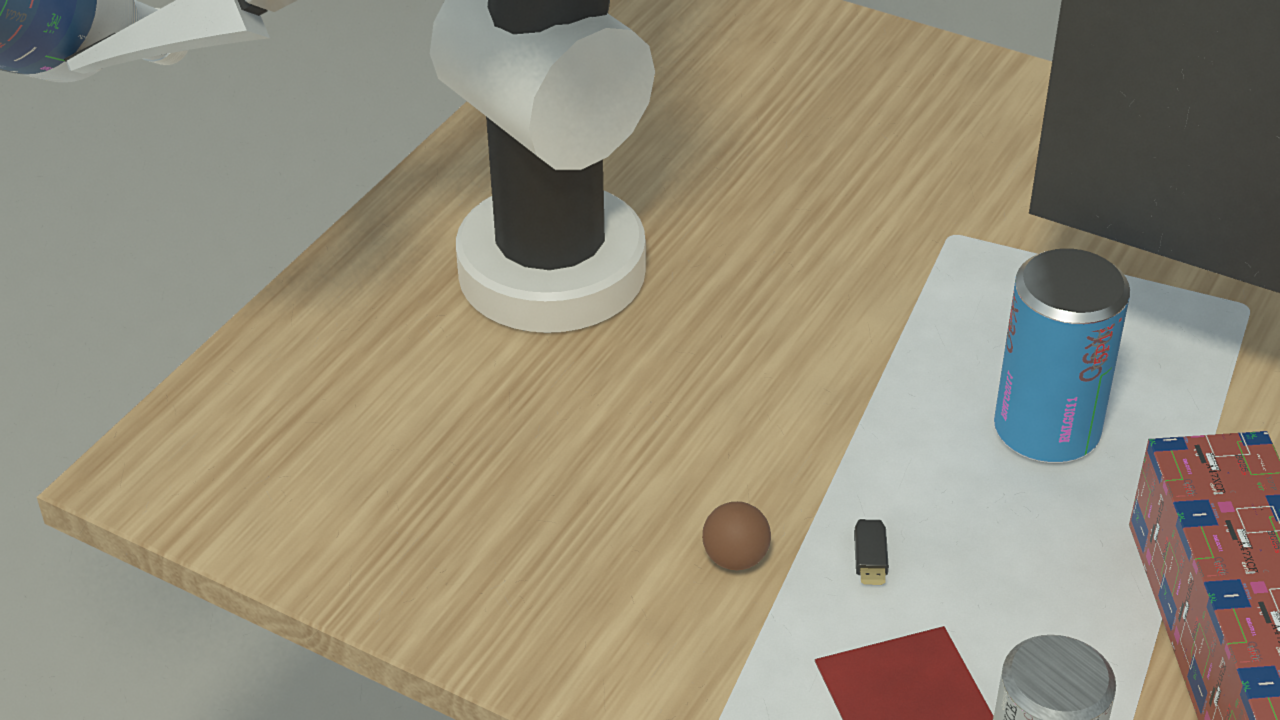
Is the ball more than 63 mm wide, edge to edge?

No.

What gripper opening do I need for the can at pixel (1060,354)? Reply in plain English.

64 mm, roughly.

need distance the plug at pixel (871,551) to the ball at pixel (736,535)
Reply in plain English.

That's roughly 83 mm.

